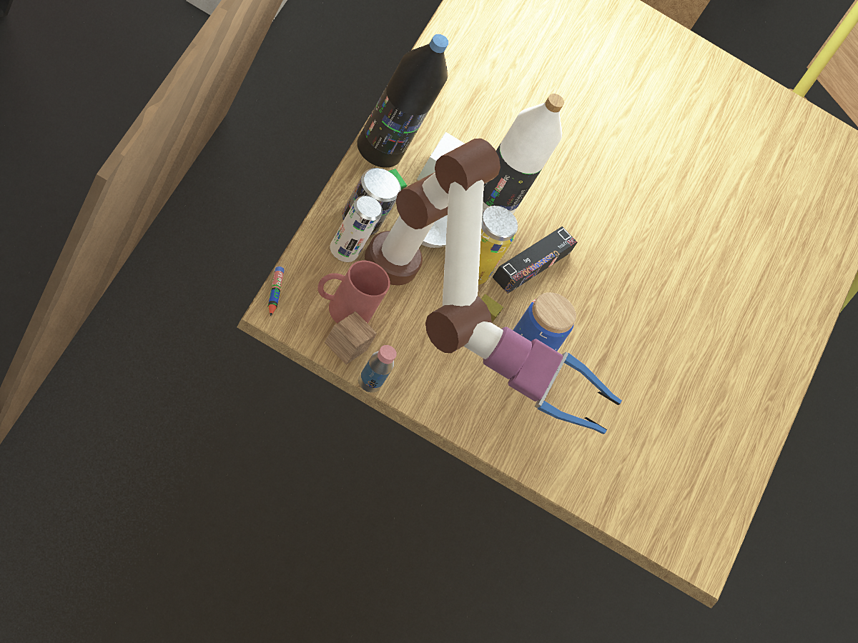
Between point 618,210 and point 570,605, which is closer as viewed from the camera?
point 618,210

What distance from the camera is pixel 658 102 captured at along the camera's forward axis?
5688 mm

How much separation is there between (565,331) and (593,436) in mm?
195

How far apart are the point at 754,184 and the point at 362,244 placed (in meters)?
0.92

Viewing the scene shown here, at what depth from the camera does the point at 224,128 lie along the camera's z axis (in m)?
6.49

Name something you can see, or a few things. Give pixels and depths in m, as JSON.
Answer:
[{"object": "bottle", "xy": [377, 369], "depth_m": 4.967}, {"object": "cube", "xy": [350, 337], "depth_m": 4.999}]

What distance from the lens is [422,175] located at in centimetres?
532.6

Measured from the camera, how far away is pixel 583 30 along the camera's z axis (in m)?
5.73

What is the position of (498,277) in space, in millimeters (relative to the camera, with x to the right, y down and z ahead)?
(125, -79, 5257)

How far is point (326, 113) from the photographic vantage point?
6.62m

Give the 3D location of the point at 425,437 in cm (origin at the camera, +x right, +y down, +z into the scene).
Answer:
(-0.7, 20.0, 503.7)

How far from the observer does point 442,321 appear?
4867 mm

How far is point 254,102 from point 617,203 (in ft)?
4.37

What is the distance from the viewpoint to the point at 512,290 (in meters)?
5.26

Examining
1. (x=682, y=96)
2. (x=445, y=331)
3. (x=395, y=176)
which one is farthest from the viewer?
(x=682, y=96)

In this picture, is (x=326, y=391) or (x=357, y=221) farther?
(x=326, y=391)

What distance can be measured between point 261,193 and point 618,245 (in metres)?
1.23

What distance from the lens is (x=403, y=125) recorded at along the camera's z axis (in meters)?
5.23
